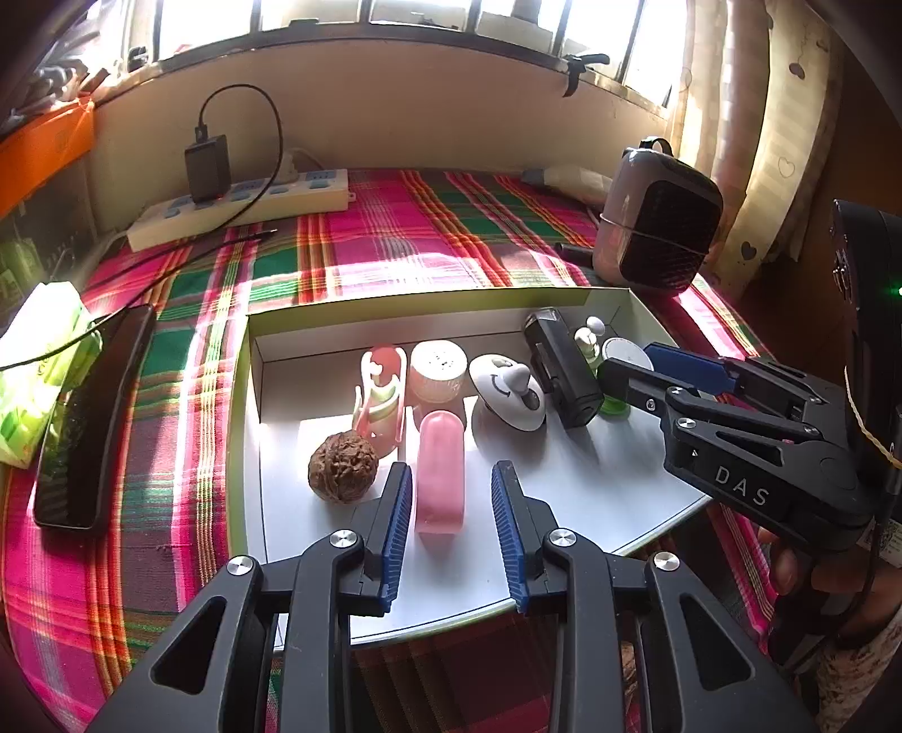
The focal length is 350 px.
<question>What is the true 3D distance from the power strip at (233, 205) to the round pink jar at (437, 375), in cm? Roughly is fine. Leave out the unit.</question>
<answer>28</answer>
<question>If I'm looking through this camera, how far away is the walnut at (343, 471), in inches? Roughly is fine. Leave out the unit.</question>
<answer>5</answer>
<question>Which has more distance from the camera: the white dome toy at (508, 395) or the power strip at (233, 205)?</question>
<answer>power strip</answer>
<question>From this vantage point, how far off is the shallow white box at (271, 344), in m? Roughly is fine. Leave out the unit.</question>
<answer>0.16</answer>
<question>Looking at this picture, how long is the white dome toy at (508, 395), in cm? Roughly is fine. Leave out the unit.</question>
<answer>4</answer>
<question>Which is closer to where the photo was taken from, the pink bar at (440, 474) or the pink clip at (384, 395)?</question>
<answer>pink bar</answer>
